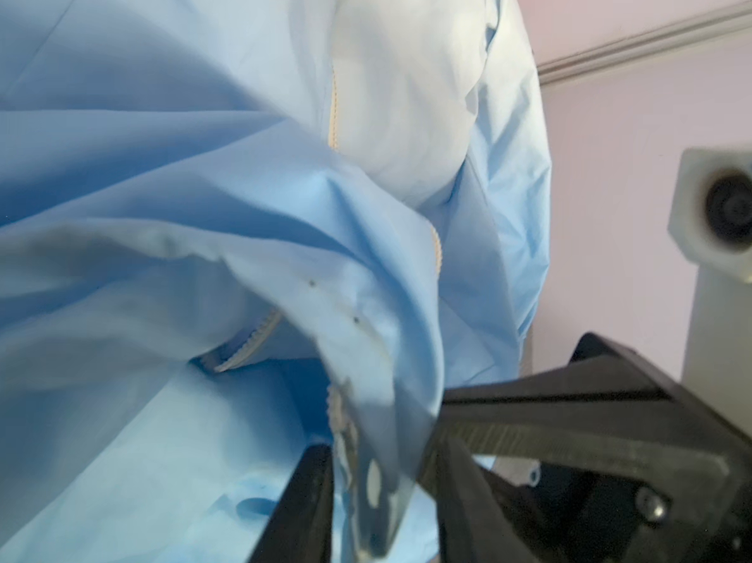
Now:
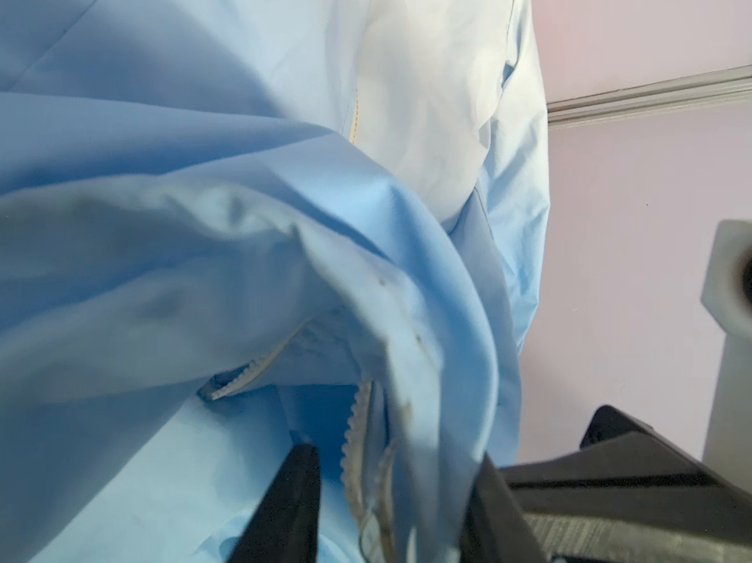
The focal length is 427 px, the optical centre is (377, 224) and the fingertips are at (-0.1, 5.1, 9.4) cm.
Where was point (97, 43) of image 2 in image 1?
[70, 57]
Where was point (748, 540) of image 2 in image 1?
[677, 444]
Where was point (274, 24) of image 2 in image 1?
[235, 19]
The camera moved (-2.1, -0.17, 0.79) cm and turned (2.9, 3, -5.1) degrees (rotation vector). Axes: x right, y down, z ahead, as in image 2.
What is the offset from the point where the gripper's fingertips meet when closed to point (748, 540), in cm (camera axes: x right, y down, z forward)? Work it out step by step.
Match in image 1: (677, 444)
Lens distortion: small
With the camera's turn undone = (677, 444) rotated by (-2.9, -3, 5.1) degrees = (632, 489)
Shift in x = 632 - 748 = -116 px
Pixels from centre = 632 - 377 = 255 px
Depth = (focal length · move right - pixels from centre · move ahead) / shift = (427 · (-2.1) - 255 · 0.79) / (-116) = (-896.7 - 201.45) / (-116) = -1098.15 / (-116) = 9.5 cm
Right of the camera ≈ 8.3 cm
Down from the camera ≈ 6.6 cm
Offset = (right, down, depth) - fingertips = (8.3, 6.6, 9.5) - (-0.1, 5.1, 9.4) = (8.4, 1.5, 0.1) cm
Between the fingers? no
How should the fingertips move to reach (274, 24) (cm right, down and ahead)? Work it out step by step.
Match in image 1: (235, 19)
Lens distortion: small
With the camera's turn undone = (235, 19) rotated by (-2.9, -3, 5.1) degrees = (231, 29)
Shift in x = 231 - 274 = -43 px
Pixels from centre = 231 - 377 = -146 px
Depth = (focal length · move right - pixels from centre · move ahead) / shift = (427 · (-2.1) - (-146) · 0.79) / (-43) = (-896.7 - (-115.34)) / (-43) = -781.36 / (-43) = 18.2 cm
Right of the camera ≈ -4.4 cm
Down from the camera ≈ -8.0 cm
Offset = (right, down, depth) - fingertips = (-4.4, -8.0, 18.2) - (-0.1, 5.1, 9.4) = (-4.3, -13.1, 8.8) cm
Between the fingers? no
